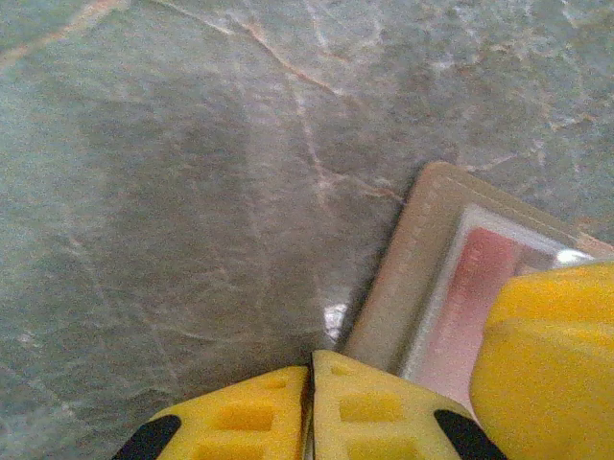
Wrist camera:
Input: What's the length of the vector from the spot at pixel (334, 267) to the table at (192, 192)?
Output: The direct distance between the spot at pixel (334, 267) and the table at (192, 192) works out to 37 mm.
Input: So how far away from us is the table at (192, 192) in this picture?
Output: From where the picture was taken, the table at (192, 192) is about 76 mm away.
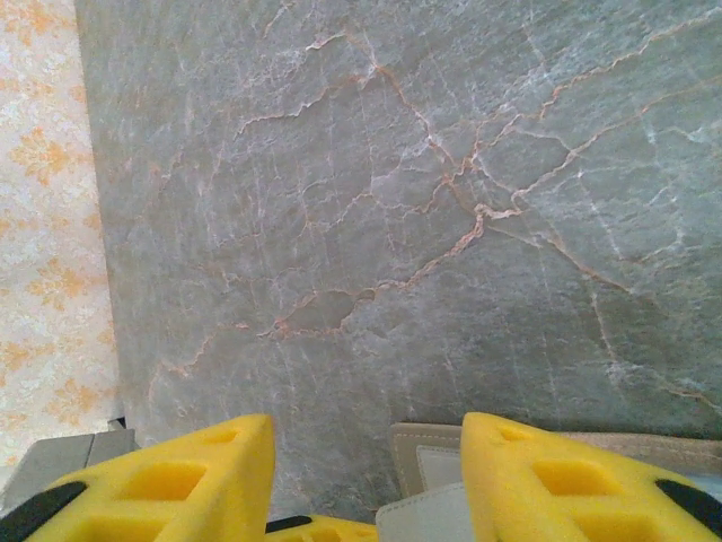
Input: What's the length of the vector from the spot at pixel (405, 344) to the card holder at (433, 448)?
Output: The direct distance between the spot at pixel (405, 344) and the card holder at (433, 448) works out to 37 mm.
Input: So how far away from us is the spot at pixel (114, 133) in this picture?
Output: From where the picture was taken, the spot at pixel (114, 133) is about 381 mm away.
